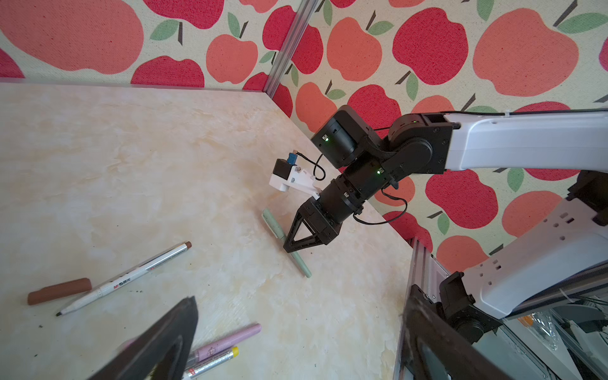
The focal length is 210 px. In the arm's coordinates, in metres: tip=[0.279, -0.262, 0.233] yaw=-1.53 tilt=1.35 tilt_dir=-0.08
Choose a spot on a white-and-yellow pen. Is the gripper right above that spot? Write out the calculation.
White-and-yellow pen: pixel (210, 362)
Going straight down, the gripper lands: below the image
Gap right in the image ~ 0.009 m
Gap up in the image ~ 0.022 m
Image right, in the arm's axes = (cos(yaw), sin(yaw)) = (cos(-1.53), sin(-1.53)) = (0.041, -0.999)
Image up, in the arm's axes = (-sin(yaw), cos(yaw)) = (0.999, 0.041)
Move = gap right * image right + gap up * image up = 0.009 * (0.041, -0.999) + 0.022 * (0.999, 0.041) = (0.022, -0.008) m
Target = tip + move = (0.279, -0.262) + (0.022, -0.008) = (0.301, -0.270) m
Length of the move = sqrt(0.022**2 + (-0.008)**2) = 0.023 m
Lined up (within 0.02 m)? 0.023 >= 0.02, so no
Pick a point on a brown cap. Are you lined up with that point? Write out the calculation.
Brown cap: pixel (59, 291)
Going straight down, the gripper lands: below the image
Gap right in the image ~ -0.151 m
Gap up in the image ~ 0.058 m
Image right, in the arm's axes = (cos(yaw), sin(yaw)) = (cos(-1.53), sin(-1.53)) = (0.041, -0.999)
Image up, in the arm's axes = (-sin(yaw), cos(yaw)) = (0.999, 0.041)
Move = gap right * image right + gap up * image up = -0.151 * (0.041, -0.999) + 0.058 * (0.999, 0.041) = (0.052, 0.153) m
Target = tip + move = (0.279, -0.262) + (0.052, 0.153) = (0.331, -0.109) m
Length of the move = sqrt(0.052**2 + 0.153**2) = 0.162 m
Lined up (within 0.02 m)? 0.162 >= 0.02, so no
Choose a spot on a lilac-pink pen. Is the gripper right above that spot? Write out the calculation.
Lilac-pink pen: pixel (227, 340)
Going straight down, the gripper lands: below the image
Gap right in the image ~ 0.023 m
Gap up in the image ~ 0.042 m
Image right, in the arm's axes = (cos(yaw), sin(yaw)) = (cos(-1.53), sin(-1.53)) = (0.041, -0.999)
Image up, in the arm's axes = (-sin(yaw), cos(yaw)) = (0.999, 0.041)
Move = gap right * image right + gap up * image up = 0.023 * (0.041, -0.999) + 0.042 * (0.999, 0.041) = (0.043, -0.021) m
Target = tip + move = (0.279, -0.262) + (0.043, -0.021) = (0.322, -0.283) m
Length of the move = sqrt(0.043**2 + (-0.021)**2) = 0.048 m
Lined up (within 0.02 m)? 0.048 >= 0.02, so no
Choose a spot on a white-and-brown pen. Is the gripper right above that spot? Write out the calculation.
White-and-brown pen: pixel (125, 280)
Going straight down, the gripper lands: below the image
Gap right in the image ~ -0.106 m
Gap up in the image ~ 0.080 m
Image right, in the arm's axes = (cos(yaw), sin(yaw)) = (cos(-1.53), sin(-1.53)) = (0.041, -0.999)
Image up, in the arm's axes = (-sin(yaw), cos(yaw)) = (0.999, 0.041)
Move = gap right * image right + gap up * image up = -0.106 * (0.041, -0.999) + 0.080 * (0.999, 0.041) = (0.076, 0.109) m
Target = tip + move = (0.279, -0.262) + (0.076, 0.109) = (0.355, -0.153) m
Length of the move = sqrt(0.076**2 + 0.109**2) = 0.133 m
Lined up (within 0.02 m)? 0.133 >= 0.02, so no
